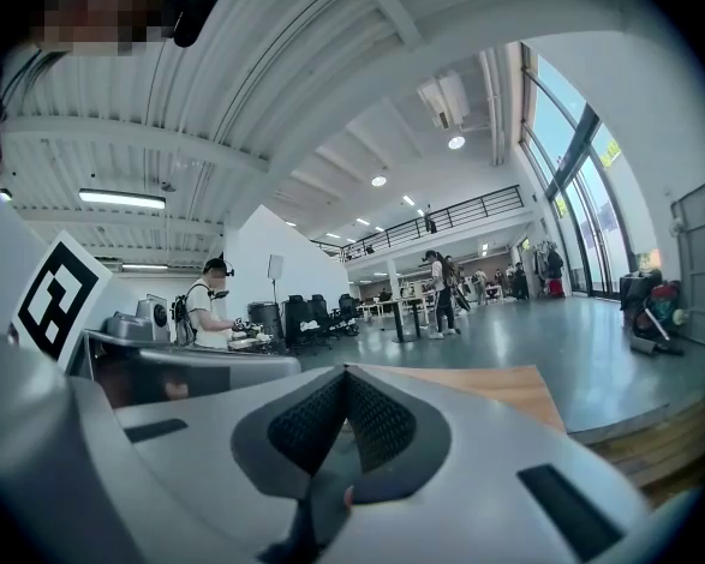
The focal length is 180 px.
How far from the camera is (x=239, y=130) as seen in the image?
1.30 m

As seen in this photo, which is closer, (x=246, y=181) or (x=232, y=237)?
(x=246, y=181)

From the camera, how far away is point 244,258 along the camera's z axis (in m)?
3.20

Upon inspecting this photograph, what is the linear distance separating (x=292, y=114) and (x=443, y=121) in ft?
14.04

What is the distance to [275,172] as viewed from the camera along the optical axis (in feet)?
5.84

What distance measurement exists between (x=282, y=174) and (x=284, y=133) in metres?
0.46

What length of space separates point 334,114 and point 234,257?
2.82 meters

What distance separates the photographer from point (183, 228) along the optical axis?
7.936 feet

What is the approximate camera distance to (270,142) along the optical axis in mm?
1571

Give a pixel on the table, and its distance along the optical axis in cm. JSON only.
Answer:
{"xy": [500, 389], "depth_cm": 48.9}

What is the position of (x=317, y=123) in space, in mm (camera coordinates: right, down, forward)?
(-307, -1436, 1301)

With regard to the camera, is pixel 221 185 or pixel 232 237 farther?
pixel 232 237

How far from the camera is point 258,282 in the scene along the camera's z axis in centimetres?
341.0

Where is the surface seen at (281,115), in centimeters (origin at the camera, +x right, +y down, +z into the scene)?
(-66.8, -158.9, 128.9)

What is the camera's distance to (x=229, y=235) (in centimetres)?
287.3

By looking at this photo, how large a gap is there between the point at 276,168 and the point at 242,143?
48.3 centimetres

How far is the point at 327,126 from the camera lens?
4.333 ft
